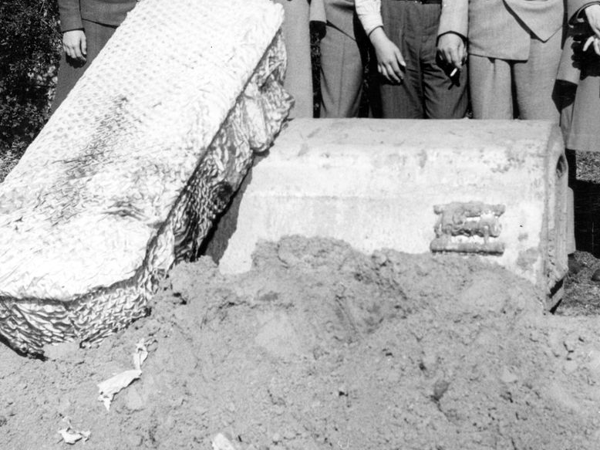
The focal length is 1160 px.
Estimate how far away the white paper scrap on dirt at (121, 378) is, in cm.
331.2
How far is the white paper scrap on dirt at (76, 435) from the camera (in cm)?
322.9
